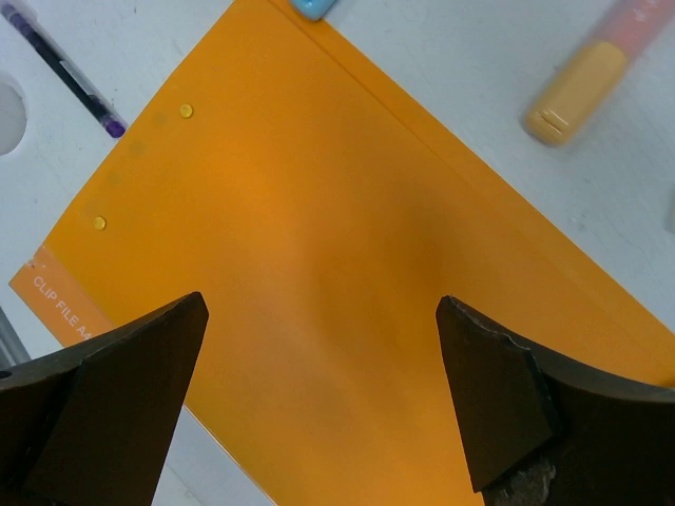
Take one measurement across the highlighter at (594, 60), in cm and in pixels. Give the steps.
Real size: about 2.2 cm
Edge pixels: (581, 49), (619, 80)
Size in pixels = sqrt((619 - 581)^2 + (80 - 49)^2) = 49 px
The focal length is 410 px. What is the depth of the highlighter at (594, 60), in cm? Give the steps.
Depth = focal length * real size / size in pixels = 410 * 2.2 / 49 = 18.4 cm
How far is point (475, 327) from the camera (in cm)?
11.1
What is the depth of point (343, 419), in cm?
22.8
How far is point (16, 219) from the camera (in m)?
0.277
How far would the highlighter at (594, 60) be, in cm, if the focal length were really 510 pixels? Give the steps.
Depth = focal length * real size / size in pixels = 510 * 2.2 / 49 = 22.9 cm
